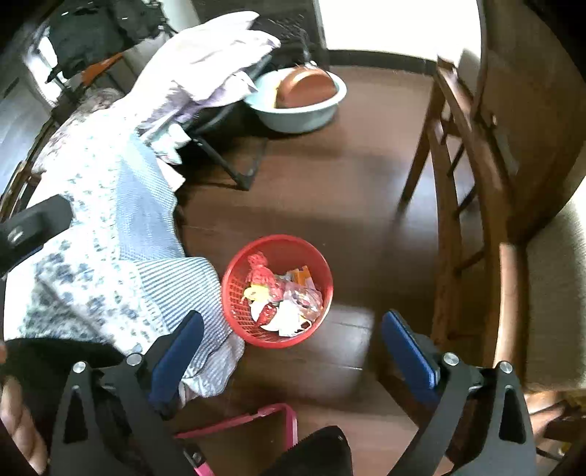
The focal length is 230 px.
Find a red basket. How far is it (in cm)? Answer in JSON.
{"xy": [285, 252], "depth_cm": 46.1}
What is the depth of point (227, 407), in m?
0.480
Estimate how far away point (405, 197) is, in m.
0.606
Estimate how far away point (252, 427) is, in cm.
44.1
